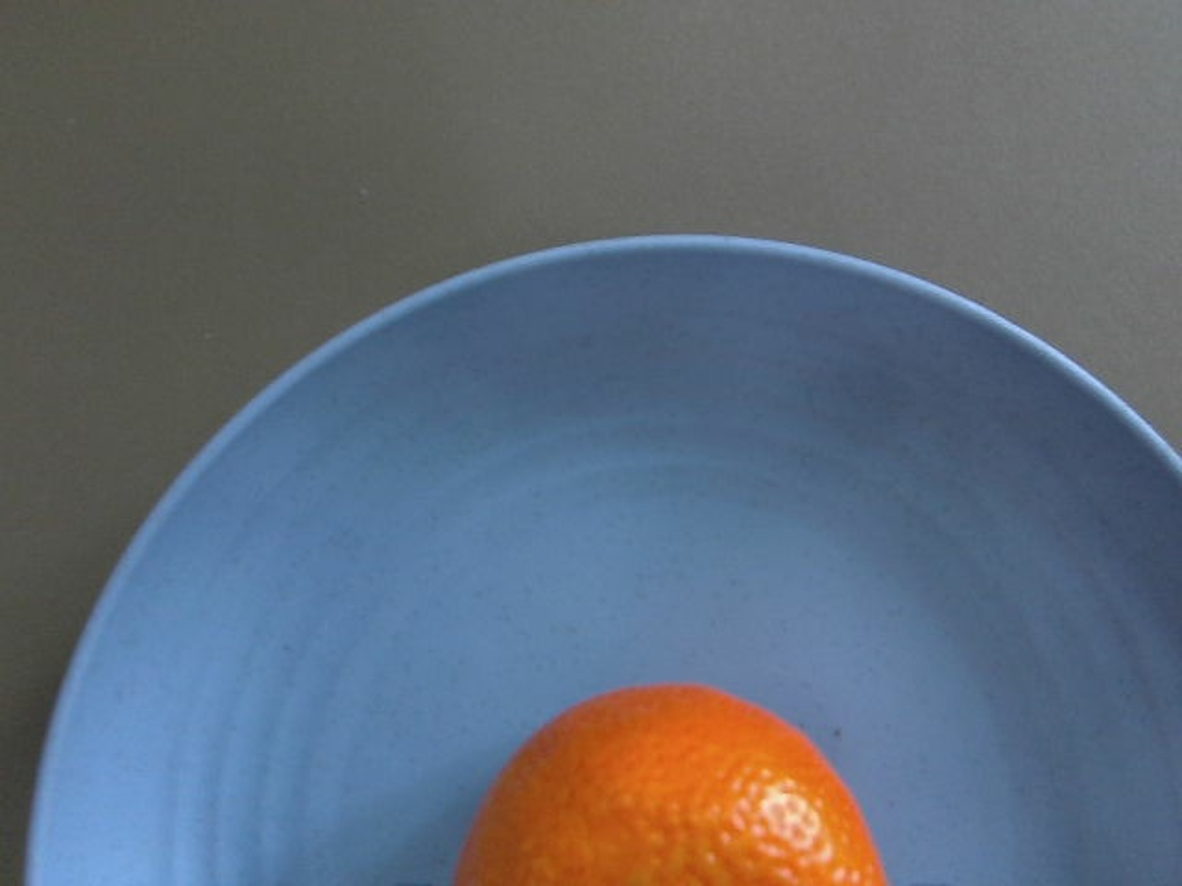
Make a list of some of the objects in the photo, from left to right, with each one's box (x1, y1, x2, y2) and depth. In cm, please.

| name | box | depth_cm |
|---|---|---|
| blue bowl | [30, 236, 1182, 886] | 17.7 |
| orange fruit | [454, 685, 886, 886] | 12.8 |

